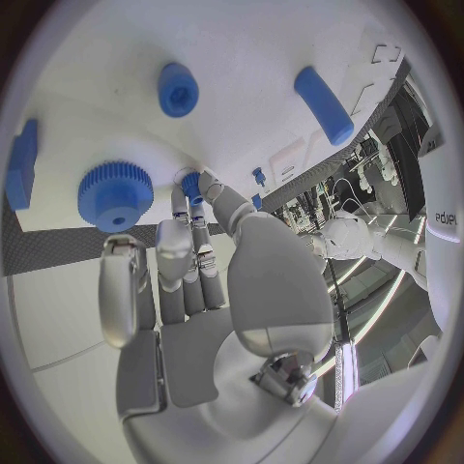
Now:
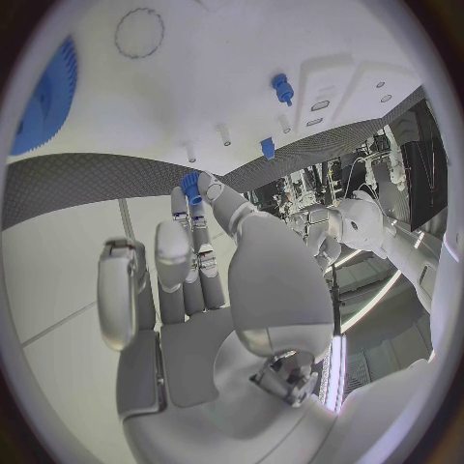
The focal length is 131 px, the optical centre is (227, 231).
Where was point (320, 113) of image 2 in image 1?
[290, 172]
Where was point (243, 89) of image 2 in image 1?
[234, 184]
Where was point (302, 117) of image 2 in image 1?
[277, 179]
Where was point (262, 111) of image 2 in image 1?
[248, 187]
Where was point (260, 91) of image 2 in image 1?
[245, 181]
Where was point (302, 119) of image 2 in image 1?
[277, 180]
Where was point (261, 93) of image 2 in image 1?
[245, 181]
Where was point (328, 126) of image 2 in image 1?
[301, 172]
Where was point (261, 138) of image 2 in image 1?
[251, 198]
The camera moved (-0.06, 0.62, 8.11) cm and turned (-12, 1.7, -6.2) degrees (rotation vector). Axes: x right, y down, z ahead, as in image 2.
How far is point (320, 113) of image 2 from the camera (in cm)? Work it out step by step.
Match in image 1: (290, 172)
Lens distortion: too large to triangulate
Depth by eye ≈ 12.1 cm
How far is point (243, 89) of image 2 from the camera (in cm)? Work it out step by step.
Match in image 1: (234, 184)
Lens distortion: too large to triangulate
Depth by eye ≈ 8.3 cm
